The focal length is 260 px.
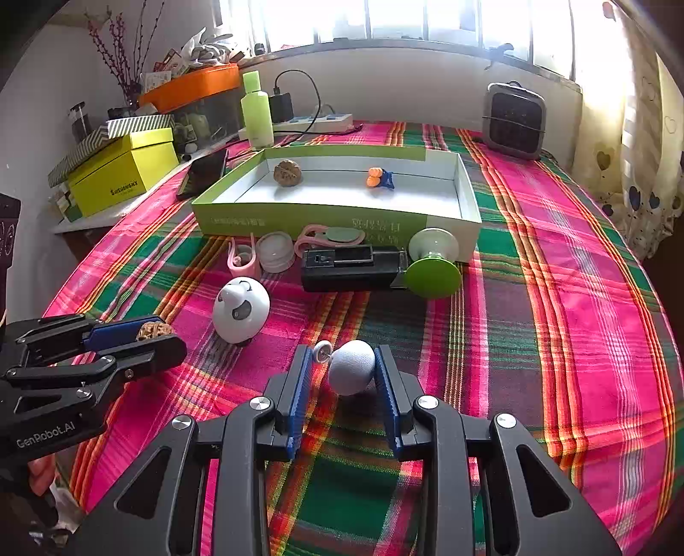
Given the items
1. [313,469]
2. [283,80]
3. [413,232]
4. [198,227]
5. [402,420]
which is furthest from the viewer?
[283,80]

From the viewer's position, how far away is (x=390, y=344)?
0.455 feet

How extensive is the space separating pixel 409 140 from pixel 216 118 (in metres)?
0.502

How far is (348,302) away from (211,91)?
2.074 ft

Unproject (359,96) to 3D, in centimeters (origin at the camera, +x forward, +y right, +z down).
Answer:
(53.5, 5.1, -48.1)

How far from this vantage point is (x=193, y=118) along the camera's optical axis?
0.482 m

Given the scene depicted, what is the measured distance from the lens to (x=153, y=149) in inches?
15.00

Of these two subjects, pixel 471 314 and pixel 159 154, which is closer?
pixel 471 314

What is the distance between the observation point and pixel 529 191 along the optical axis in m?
0.253

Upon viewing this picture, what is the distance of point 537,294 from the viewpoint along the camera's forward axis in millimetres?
148

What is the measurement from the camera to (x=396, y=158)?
10.45 inches

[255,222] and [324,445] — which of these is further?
[255,222]

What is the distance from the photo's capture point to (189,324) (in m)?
0.159

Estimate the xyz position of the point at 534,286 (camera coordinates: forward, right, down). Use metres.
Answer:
(0.154, 0.142, -0.001)

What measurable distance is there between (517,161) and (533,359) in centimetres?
38.5

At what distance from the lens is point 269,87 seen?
0.555m

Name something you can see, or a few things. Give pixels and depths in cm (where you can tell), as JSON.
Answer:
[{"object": "small round wind-up key", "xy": [322, 352]}, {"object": "small pale grey egg-shaped toy", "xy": [352, 373], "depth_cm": 10.4}]

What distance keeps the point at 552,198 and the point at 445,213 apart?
187 mm
